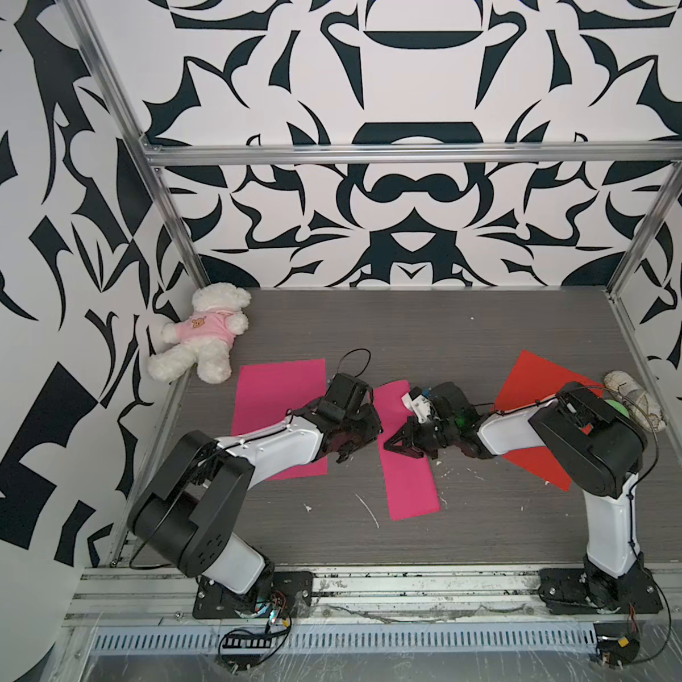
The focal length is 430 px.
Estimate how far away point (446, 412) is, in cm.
81.0
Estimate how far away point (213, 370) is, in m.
0.940
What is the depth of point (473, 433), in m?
0.742
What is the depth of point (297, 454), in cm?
60.6
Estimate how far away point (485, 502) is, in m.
0.858
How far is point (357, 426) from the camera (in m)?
0.796
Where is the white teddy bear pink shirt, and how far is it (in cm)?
(204, 341), 101.5 cm
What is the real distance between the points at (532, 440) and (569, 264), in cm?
75.7
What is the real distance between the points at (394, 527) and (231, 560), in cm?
35.2
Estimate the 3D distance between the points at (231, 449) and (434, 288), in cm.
88.1
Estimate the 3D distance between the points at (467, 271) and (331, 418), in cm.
68.2
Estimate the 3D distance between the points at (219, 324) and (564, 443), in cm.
82.3
